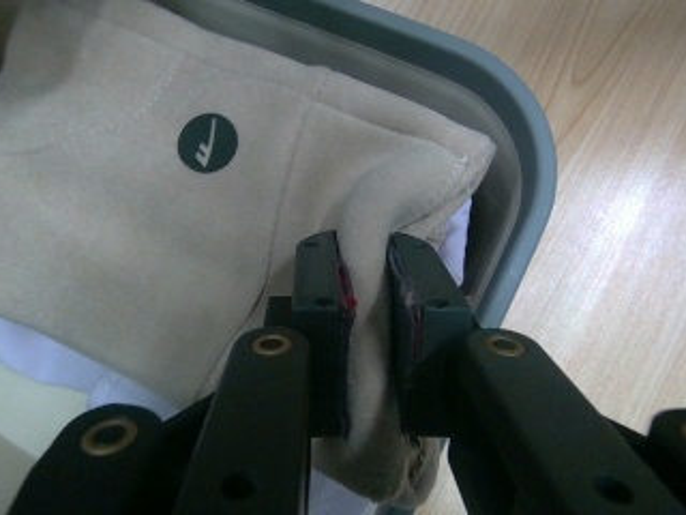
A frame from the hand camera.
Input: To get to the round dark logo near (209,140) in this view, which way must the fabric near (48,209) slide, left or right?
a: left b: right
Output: b
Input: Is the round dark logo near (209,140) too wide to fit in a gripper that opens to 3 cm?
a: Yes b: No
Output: b
